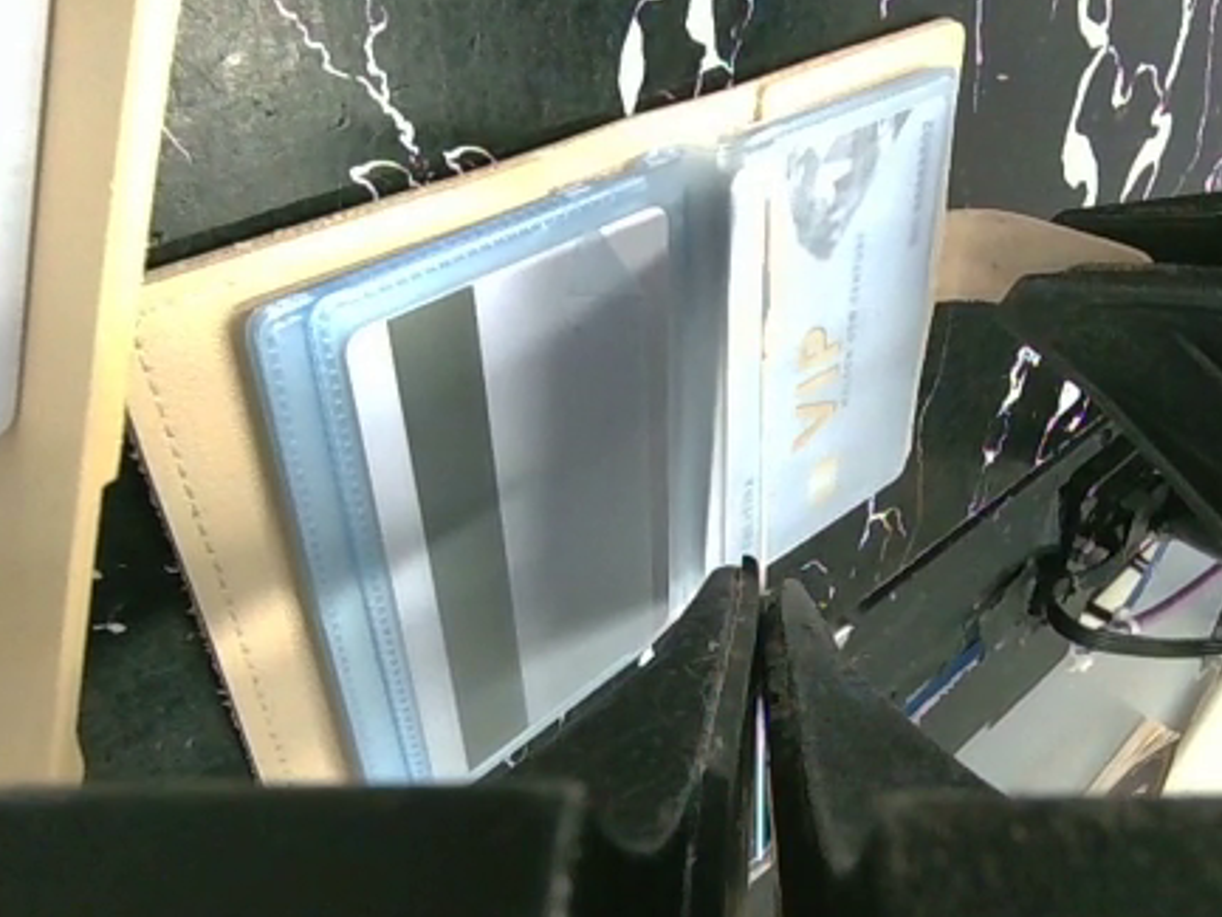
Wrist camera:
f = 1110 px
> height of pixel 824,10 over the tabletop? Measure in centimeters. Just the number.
0.0
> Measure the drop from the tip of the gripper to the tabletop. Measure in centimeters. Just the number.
4.9
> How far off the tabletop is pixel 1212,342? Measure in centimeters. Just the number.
6.4
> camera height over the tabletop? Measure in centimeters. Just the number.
12.0
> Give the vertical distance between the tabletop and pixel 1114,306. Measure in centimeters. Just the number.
4.6
